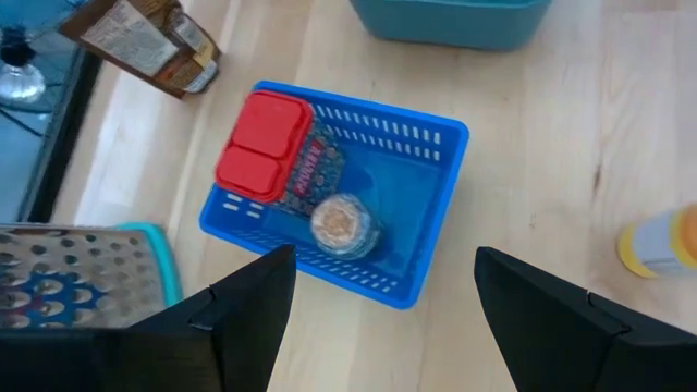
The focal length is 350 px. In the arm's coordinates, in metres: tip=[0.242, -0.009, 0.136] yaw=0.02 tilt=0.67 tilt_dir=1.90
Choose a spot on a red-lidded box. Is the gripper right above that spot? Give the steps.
Red-lidded box: pixel (279, 168)
Spot straight below the gripper: (410, 279)
Error right in the picture: about -0.068 m
Error up in the picture: about 0.060 m
Picture right, in the arm's axes = (cos(yaw), sin(yaw)) = (cos(0.02), sin(0.02)) = (1.000, 0.020)
Picture up, in the arm's axes = (-sin(yaw), cos(yaw)) = (-0.020, 1.000)
Move = error right * picture right + error up * picture up = -0.068 * (1.000, 0.020) + 0.060 * (-0.020, 1.000) = (-0.069, 0.059) m
Goal = tip + move = (0.242, -0.009) + (-0.069, 0.059) = (0.173, 0.050) m
Distance to move = sqrt((-0.069)^2 + 0.059^2) = 0.091 m
Lined up (within 0.02 m)? 0.091 >= 0.02, so no
